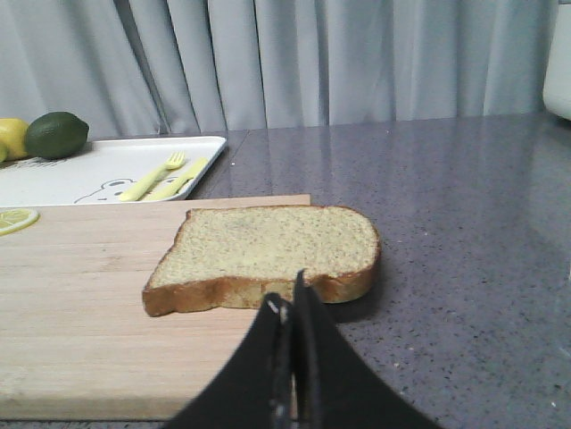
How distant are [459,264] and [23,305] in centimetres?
29.1

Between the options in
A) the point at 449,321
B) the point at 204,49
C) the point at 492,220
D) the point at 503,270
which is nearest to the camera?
the point at 449,321

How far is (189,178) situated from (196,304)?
0.286 meters

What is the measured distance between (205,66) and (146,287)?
0.553m

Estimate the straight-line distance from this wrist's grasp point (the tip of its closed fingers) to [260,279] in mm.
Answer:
138

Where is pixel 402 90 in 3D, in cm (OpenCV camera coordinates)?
(19.6, -18.5, 72.2)

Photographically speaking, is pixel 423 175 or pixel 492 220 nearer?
pixel 492 220

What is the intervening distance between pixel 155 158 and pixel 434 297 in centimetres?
45.0

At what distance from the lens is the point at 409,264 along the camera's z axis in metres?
0.321

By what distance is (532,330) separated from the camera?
24.7 cm

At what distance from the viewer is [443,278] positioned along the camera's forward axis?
11.82 inches

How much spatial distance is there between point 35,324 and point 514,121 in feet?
2.239

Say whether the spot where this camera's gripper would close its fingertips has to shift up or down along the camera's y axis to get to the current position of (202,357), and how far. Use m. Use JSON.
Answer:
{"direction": "down", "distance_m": 0.045}

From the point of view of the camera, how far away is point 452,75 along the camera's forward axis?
0.696 meters

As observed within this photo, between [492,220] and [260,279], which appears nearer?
[260,279]

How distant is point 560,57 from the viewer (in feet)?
1.931

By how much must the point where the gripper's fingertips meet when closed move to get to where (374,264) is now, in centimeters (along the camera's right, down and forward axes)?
(5.2, 0.4, 14.6)

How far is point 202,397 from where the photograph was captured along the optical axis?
69 millimetres

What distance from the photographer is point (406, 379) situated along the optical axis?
8.68 inches

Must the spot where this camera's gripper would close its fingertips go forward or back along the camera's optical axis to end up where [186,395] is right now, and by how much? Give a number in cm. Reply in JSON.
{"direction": "forward", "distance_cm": 8.5}

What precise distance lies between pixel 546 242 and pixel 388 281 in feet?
0.439

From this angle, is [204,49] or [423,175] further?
[204,49]

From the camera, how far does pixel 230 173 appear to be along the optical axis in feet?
1.785

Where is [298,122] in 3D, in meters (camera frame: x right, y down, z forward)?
(0.027, -0.142, 0.771)

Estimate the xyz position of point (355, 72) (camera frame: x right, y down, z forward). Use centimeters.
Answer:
(11.8, -21.3, 71.6)

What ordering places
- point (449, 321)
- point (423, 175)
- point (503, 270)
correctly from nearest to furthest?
point (449, 321) < point (503, 270) < point (423, 175)

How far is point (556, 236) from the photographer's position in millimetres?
343
